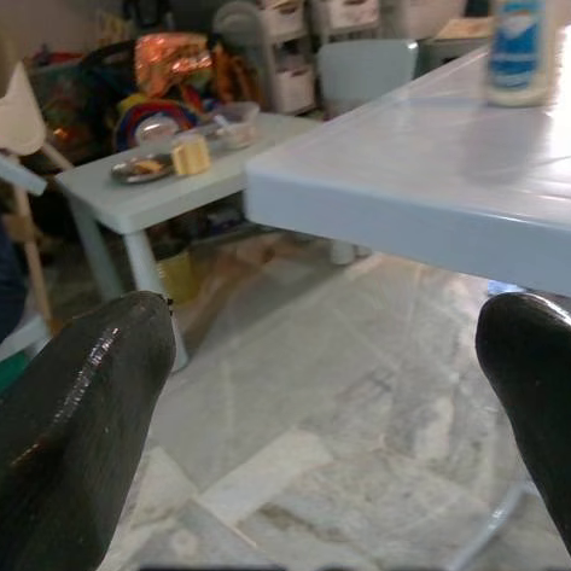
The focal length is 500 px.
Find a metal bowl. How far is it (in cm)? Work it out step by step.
Location: (140, 169)
Opposite edges: (112, 174), (173, 163)
Span in pixels = √((173 - 112)² + (174 - 163)²) = 62 px
Real span ≈ 15.4 cm
Depth = focal length × real span / span in pixels = 500 × 15.4 / 62 = 124.2 cm
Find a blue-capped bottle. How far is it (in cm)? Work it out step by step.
Location: (520, 60)
Opposite edges: (490, 51), (554, 54)
Span in pixels = √((554 - 490)² + (54 - 51)²) = 64 px
Real span ≈ 5.0 cm
Depth = focal length × real span / span in pixels = 500 × 5.0 / 64 = 39.1 cm
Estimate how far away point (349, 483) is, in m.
1.000
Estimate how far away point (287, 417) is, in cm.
115.7
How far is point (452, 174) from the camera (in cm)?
33.5
